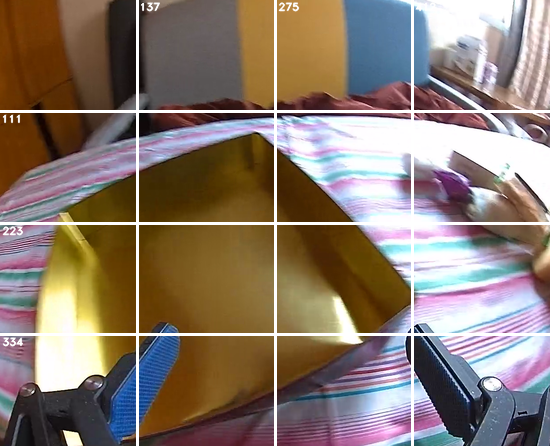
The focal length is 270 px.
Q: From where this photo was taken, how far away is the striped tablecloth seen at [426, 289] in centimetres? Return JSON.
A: {"estimate_cm": 21.0}
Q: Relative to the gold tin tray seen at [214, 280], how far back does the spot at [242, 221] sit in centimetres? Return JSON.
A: {"estimate_cm": 5.2}
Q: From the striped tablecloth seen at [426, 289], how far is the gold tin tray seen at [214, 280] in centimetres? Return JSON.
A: {"estimate_cm": 19.2}
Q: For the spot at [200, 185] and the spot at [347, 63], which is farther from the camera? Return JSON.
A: {"estimate": "spot at [347, 63]"}
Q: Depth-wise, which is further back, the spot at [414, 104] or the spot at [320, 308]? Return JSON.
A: {"estimate": "spot at [414, 104]"}
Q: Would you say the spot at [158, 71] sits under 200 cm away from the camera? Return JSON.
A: {"estimate": true}
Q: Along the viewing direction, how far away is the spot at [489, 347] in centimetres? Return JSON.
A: {"estimate_cm": 15.9}
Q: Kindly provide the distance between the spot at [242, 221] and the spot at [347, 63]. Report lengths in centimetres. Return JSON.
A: {"estimate_cm": 87.5}
